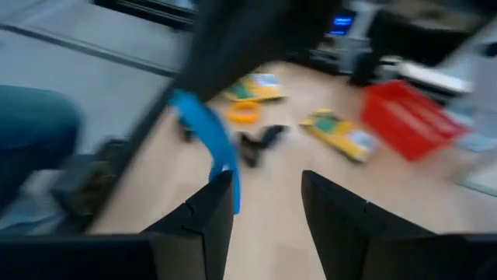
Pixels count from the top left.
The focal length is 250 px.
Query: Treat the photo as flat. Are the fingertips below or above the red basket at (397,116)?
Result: Below.
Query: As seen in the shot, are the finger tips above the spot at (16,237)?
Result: Yep.
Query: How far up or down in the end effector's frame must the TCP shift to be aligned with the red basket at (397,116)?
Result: Down: 0.055 m.
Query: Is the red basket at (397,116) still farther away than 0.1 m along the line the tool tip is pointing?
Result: Yep.
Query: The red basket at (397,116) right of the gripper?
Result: Yep.
